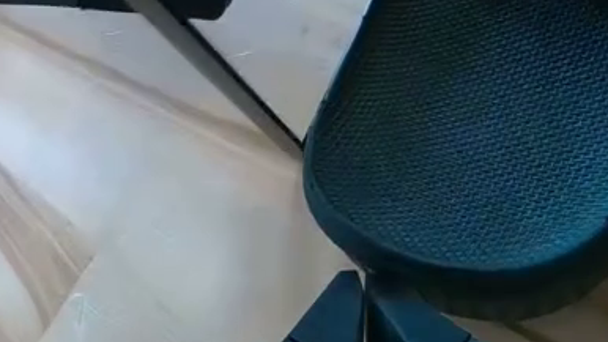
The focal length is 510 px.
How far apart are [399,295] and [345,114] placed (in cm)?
4.7

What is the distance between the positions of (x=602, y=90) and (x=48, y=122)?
0.210 metres

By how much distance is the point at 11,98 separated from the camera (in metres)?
0.243

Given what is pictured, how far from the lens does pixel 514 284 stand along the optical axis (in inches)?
3.62

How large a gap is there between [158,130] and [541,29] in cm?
13.4

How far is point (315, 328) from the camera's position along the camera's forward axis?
0.246 ft

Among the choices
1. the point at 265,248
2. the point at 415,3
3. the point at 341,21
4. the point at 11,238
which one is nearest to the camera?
the point at 415,3

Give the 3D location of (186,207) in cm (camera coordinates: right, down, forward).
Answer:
(-3.9, 1.2, 17.2)

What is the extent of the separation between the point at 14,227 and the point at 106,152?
0.162 ft

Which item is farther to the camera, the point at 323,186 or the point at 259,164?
the point at 259,164

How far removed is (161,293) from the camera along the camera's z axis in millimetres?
162

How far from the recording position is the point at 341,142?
0.383 ft

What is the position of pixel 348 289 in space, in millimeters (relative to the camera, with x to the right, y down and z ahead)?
(8, 22, 92)

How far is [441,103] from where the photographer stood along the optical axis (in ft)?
0.368

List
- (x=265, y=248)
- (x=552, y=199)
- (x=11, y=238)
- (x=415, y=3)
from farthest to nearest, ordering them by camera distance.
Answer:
(x=11, y=238)
(x=265, y=248)
(x=415, y=3)
(x=552, y=199)

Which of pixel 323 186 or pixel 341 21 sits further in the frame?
pixel 341 21

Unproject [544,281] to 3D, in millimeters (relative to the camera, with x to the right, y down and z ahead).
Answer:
(44, 20, 91)

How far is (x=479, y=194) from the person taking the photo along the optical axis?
0.100 m

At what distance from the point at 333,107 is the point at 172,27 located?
47 mm

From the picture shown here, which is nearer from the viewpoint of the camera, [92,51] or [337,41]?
[337,41]

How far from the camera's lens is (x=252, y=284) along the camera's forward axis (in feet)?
0.488

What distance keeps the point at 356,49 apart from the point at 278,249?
0.201 ft

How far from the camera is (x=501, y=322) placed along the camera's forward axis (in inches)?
4.51
